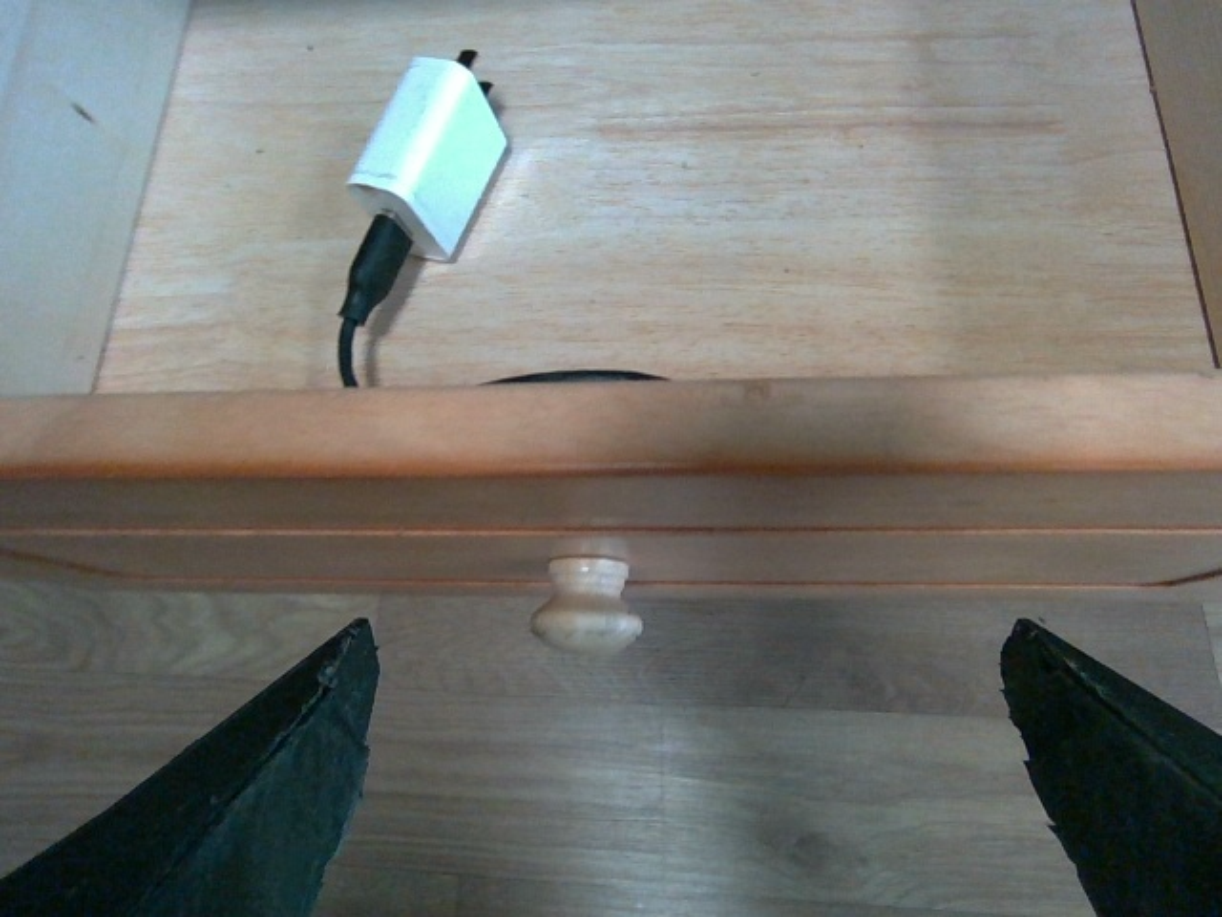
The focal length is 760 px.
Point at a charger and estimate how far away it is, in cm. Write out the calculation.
Location: (430, 155)
Endpoints: (336, 349), (473, 76)
Span in pixels = sqrt((473 - 336)^2 + (349 - 76)^2) = 305 px
Real span ≈ 8.9 cm
Depth = focal length * real span / span in pixels = 760 * 8.9 / 305 = 22.2 cm
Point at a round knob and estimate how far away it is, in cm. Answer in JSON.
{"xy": [587, 602], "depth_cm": 16.0}
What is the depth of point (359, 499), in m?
0.121
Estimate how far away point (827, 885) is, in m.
0.435
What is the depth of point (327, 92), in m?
0.266
